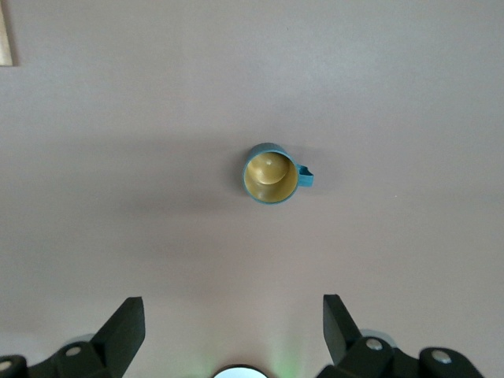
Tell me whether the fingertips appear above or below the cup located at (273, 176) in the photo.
below
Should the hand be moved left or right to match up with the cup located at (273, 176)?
right
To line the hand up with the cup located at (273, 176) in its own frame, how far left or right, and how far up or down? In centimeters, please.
right: 4.8 and up: 4.1
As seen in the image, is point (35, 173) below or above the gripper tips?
above
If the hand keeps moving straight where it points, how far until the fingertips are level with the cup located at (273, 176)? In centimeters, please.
36.7
